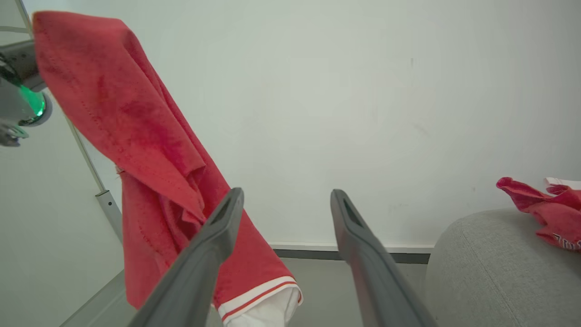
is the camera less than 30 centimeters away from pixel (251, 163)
no

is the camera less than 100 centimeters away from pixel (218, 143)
yes

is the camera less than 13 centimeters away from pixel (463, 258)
no

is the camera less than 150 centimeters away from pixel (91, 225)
yes

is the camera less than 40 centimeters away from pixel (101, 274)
no

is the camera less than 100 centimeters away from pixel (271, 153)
yes

